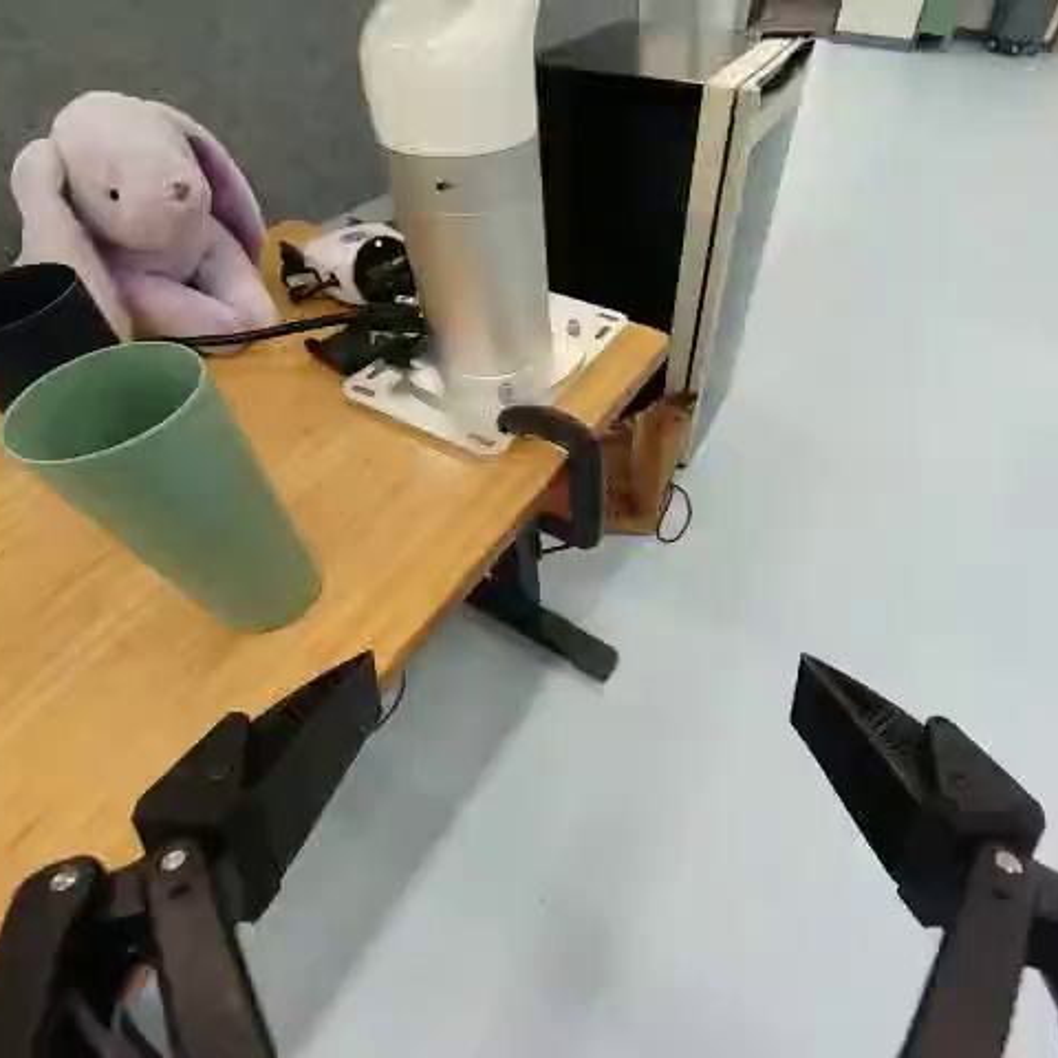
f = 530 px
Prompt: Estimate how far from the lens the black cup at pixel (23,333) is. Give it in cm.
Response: 29.0 cm, roughly.

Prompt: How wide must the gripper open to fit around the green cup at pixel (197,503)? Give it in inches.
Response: About 3.3 in.

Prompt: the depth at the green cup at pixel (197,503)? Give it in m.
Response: Roughly 0.262 m.

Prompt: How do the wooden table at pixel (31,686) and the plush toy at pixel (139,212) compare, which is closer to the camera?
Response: the wooden table

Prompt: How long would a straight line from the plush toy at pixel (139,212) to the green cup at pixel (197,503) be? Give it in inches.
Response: 14.7 in or so.

